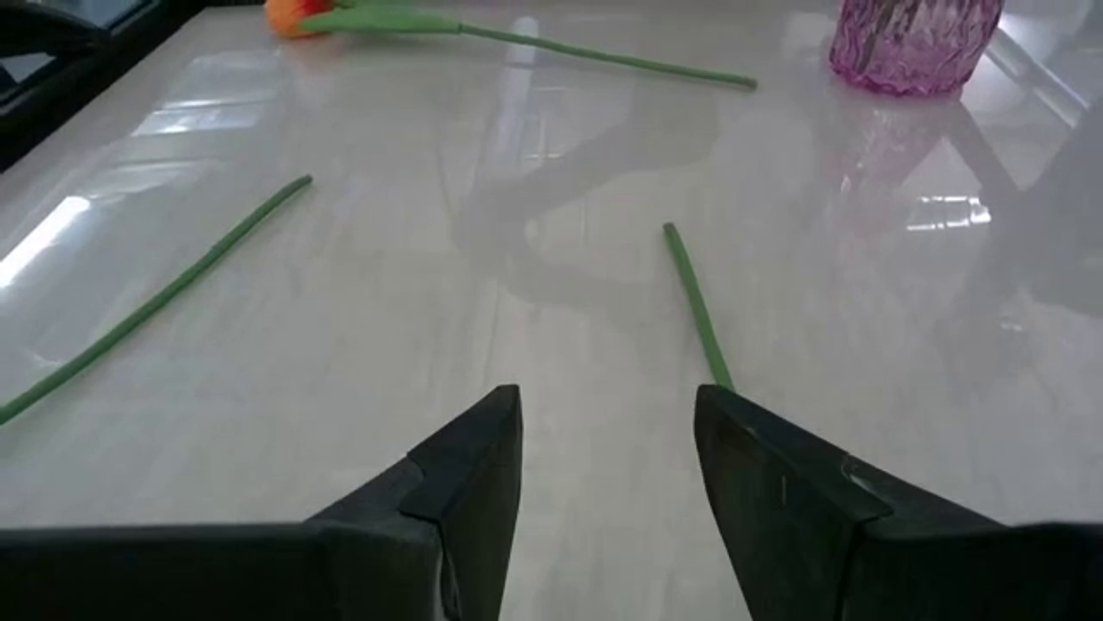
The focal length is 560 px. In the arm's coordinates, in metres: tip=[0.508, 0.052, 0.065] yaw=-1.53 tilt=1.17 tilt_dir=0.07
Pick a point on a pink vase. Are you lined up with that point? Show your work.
Pink vase: at (909, 43)
Spot straight below the gripper: (611, 539)
Error right in the picture: about 0.152 m
Error up in the picture: about 0.203 m
Picture right, in the arm's axes = (cos(yaw), sin(yaw)) = (cos(-1.53), sin(-1.53)) = (0.041, -0.999)
Picture up, in the arm's axes = (-sin(yaw), cos(yaw)) = (0.999, 0.041)
Move = error right * picture right + error up * picture up = 0.152 * (0.041, -0.999) + 0.203 * (0.999, 0.041) = (0.209, -0.144) m
Goal = tip + move = (0.508, 0.052) + (0.209, -0.144) = (0.717, -0.092) m
Length of the move = sqrt(0.209^2 + (-0.144)^2) = 0.254 m
Lined up (within 0.02 m)? 0.254 >= 0.02, so no
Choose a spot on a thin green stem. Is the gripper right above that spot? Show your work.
Thin green stem: at (679, 252)
Spot straight below the gripper: (611, 539)
Error right in the picture: about 0.033 m
Error up in the picture: about 0.104 m
Picture right, in the arm's axes = (cos(yaw), sin(yaw)) = (cos(-1.53), sin(-1.53)) = (0.041, -0.999)
Picture up, in the arm's axes = (-sin(yaw), cos(yaw)) = (0.999, 0.041)
Move = error right * picture right + error up * picture up = 0.033 * (0.041, -0.999) + 0.104 * (0.999, 0.041) = (0.105, -0.029) m
Goal = tip + move = (0.508, 0.052) + (0.105, -0.029) = (0.613, 0.023) m
Length of the move = sqrt(0.105^2 + (-0.029)^2) = 0.109 m
Lined up (within 0.02 m)? 0.109 >= 0.02, so no
